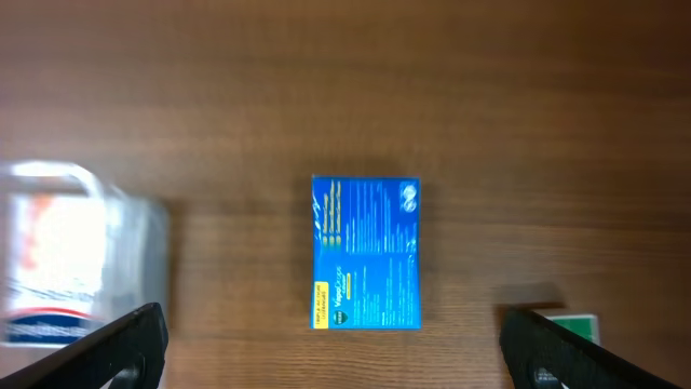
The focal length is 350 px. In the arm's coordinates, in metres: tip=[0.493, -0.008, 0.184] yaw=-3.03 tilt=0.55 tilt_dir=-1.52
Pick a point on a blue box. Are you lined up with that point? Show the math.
Blue box: at (365, 209)
Going straight down, the gripper lands at: (335, 267)
Error right in the picture: about 0.022 m
Error up in the picture: about 0.043 m
Picture right, in the arm's axes = (cos(yaw), sin(yaw)) = (cos(-3.03), sin(-3.03)) = (-0.994, -0.111)
Picture up, in the arm's axes = (-sin(yaw), cos(yaw)) = (0.111, -0.994)
Move = error right * picture right + error up * picture up = 0.022 * (-0.994, -0.111) + 0.043 * (0.111, -0.994) = (-0.017, -0.045) m
New position = tip + move = (0.493, -0.008) + (-0.017, -0.045) = (0.476, -0.053) m
Length of the move = sqrt((-0.017)^2 + (-0.045)^2) = 0.048 m
Lined up (within 0.02 m)? 0.048 >= 0.02, so no
